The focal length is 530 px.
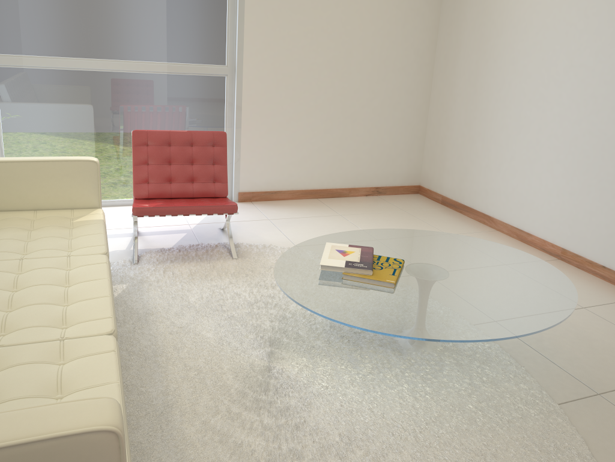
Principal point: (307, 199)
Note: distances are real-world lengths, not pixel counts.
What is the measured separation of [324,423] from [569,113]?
10.2 feet

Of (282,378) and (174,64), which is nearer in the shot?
(282,378)

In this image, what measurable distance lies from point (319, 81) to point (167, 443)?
12.5ft

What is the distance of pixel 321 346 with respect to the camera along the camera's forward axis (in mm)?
2689

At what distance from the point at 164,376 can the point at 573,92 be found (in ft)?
11.4

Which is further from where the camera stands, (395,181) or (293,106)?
(395,181)

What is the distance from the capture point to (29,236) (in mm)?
2747

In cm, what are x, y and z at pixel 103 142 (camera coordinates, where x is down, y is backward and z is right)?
(-49, -462, -177)

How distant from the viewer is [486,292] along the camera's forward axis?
8.18 feet

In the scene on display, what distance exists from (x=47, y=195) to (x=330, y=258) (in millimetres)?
1750

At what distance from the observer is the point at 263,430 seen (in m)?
2.07

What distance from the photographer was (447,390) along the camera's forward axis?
7.91 ft

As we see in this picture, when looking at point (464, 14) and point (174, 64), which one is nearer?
point (174, 64)

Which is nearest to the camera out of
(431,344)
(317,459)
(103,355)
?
(103,355)

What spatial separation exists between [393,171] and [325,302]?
361 centimetres

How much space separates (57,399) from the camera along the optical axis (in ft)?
5.08

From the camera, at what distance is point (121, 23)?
442 centimetres

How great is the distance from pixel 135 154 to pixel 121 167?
3.04 feet

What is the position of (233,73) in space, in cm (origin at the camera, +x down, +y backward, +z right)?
(-115, -486, -67)

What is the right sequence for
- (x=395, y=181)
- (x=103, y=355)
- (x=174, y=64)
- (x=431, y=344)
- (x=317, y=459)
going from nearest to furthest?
(x=103, y=355), (x=317, y=459), (x=431, y=344), (x=174, y=64), (x=395, y=181)

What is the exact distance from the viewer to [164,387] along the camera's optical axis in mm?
2302

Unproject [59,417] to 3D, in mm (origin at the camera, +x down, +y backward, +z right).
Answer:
(411, -1005, -469)

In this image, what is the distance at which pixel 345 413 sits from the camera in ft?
7.21
